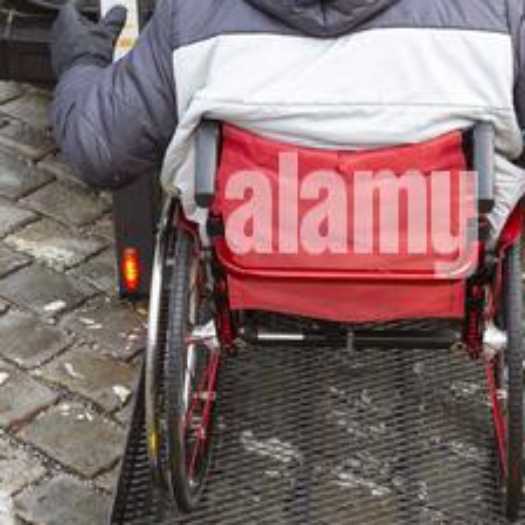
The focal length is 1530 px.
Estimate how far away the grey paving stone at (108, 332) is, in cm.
426.2
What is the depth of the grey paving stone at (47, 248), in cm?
464.1
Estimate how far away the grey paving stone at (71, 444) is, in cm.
384.6
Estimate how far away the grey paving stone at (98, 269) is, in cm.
450.2
